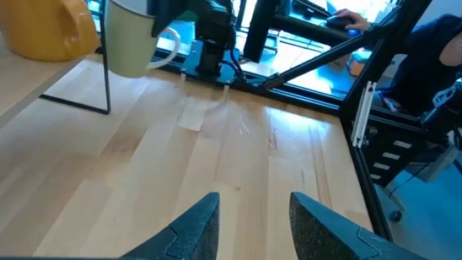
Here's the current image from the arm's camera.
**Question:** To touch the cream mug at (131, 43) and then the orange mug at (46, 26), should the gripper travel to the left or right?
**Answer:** left

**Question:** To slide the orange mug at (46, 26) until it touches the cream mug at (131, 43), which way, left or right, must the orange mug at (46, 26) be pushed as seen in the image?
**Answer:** right

